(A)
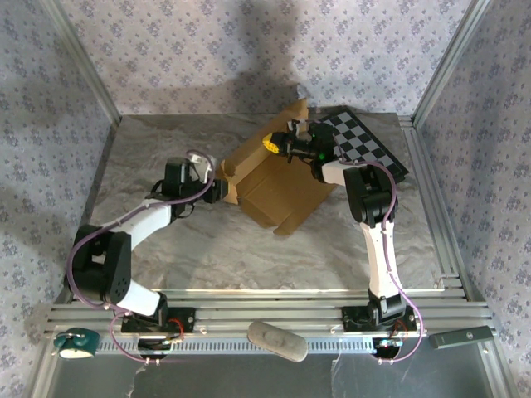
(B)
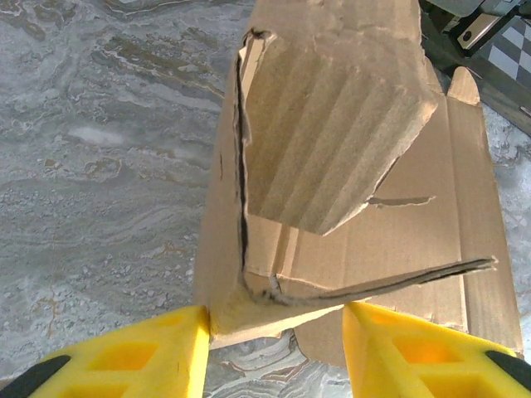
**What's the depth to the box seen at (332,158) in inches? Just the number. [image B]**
3.8

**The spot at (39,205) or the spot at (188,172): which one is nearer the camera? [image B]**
spot at (39,205)

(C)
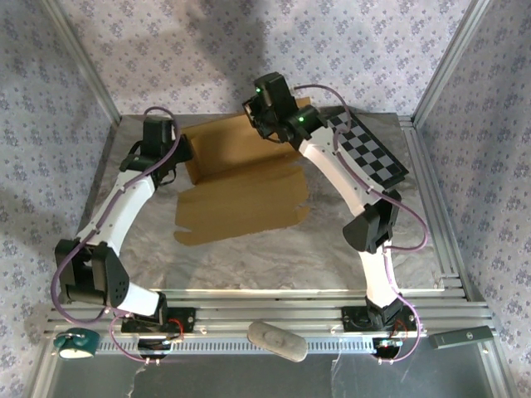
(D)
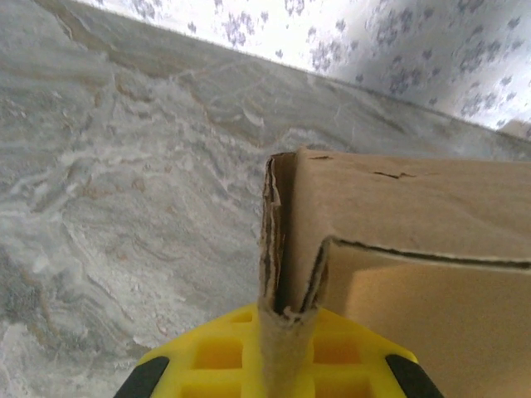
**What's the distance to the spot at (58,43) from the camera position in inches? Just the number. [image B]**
9.4

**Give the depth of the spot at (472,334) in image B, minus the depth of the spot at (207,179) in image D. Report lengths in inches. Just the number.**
-4.0

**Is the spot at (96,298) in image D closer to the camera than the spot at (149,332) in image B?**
no

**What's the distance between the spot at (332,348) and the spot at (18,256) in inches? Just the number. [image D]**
12.3

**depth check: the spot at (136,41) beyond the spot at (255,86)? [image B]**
yes

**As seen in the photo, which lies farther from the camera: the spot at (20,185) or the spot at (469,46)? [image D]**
spot at (469,46)

